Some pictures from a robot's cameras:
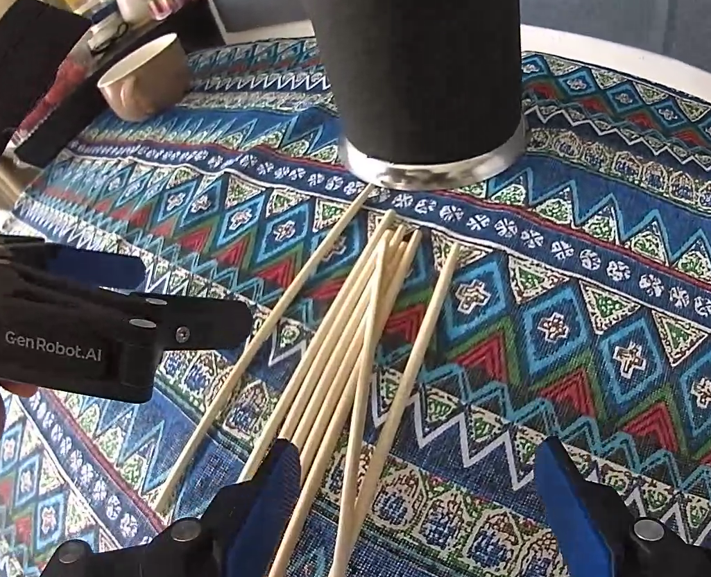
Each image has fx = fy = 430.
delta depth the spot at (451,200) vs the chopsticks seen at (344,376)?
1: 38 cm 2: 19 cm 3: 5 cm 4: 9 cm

3

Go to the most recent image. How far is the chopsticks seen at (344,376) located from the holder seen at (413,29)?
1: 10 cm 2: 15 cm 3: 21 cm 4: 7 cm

2

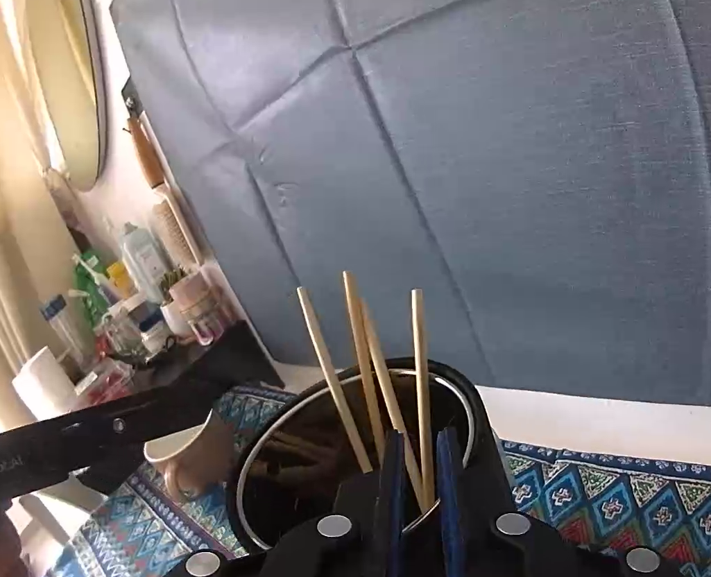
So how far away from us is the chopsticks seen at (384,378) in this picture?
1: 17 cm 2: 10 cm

1

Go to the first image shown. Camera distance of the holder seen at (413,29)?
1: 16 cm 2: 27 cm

1

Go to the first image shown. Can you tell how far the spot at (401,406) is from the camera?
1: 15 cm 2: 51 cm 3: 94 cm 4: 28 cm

1

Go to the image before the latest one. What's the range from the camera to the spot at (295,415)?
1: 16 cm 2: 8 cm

1

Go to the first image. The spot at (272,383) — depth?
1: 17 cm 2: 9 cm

1

